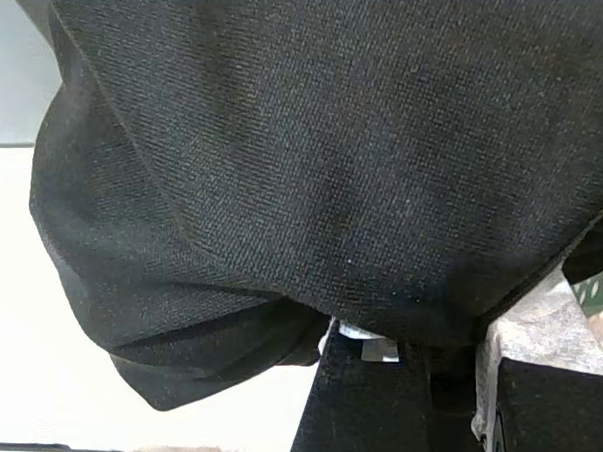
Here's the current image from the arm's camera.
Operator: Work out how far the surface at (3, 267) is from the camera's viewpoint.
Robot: About 83.4 centimeters from the camera.
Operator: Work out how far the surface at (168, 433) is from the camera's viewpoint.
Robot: About 70.7 centimeters from the camera.
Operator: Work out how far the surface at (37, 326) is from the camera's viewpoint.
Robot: About 79.0 centimeters from the camera.
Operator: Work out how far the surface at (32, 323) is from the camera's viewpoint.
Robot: About 79.2 centimeters from the camera.
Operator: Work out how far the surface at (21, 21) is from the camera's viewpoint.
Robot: About 65.6 centimeters from the camera.
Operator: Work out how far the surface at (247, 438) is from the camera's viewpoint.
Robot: About 68.9 centimeters from the camera.
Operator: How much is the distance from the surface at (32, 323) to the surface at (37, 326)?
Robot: ~0.7 centimeters
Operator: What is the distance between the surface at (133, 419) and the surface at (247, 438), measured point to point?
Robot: Approximately 14.2 centimeters.
